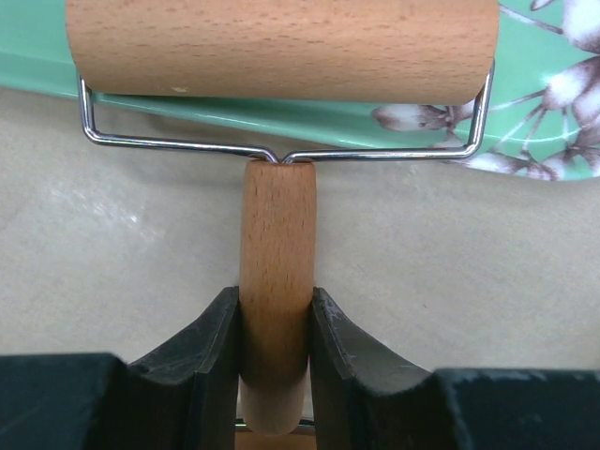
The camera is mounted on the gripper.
Check: pixel (70, 164) nearer than 0.11 metres to camera?

no

Assess if pixel (540, 211) is at a larger distance from the camera than pixel (352, 41).

yes

Which is the more faraway one, pixel (270, 402) or pixel (212, 382)?

pixel (270, 402)

depth check: pixel (247, 421) vs pixel (253, 94), which is farther

pixel (247, 421)

Pixel (70, 164) to pixel (270, 402), how far? (Unit: m)

0.107

